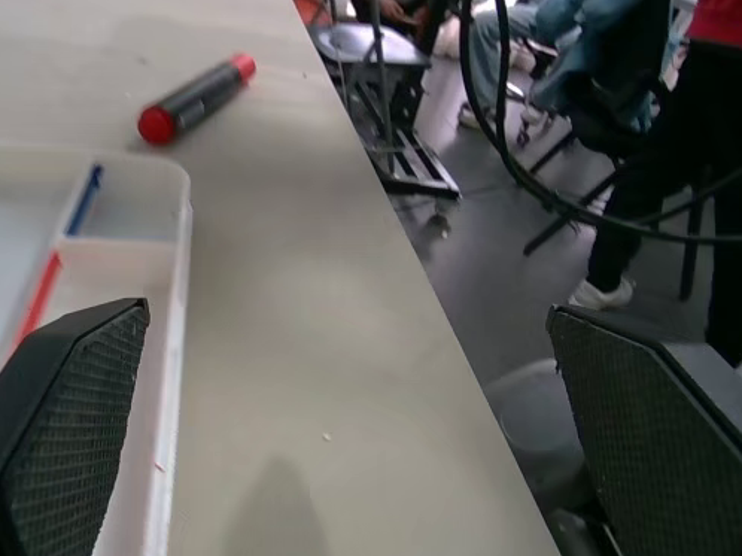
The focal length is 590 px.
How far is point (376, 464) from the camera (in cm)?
16.6
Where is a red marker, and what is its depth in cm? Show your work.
Pixel: (197, 99)
Edges: (186, 82), (209, 117)
Size in the image = √((209 − 186)² + (117 − 82)²) = 42 px
Physical size ≈ 2.1 cm
Distance = focal length × physical size ÷ size in the image = 590 × 2.1 ÷ 42 = 29.5 cm
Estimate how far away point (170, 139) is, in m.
0.292
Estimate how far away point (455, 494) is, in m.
0.163
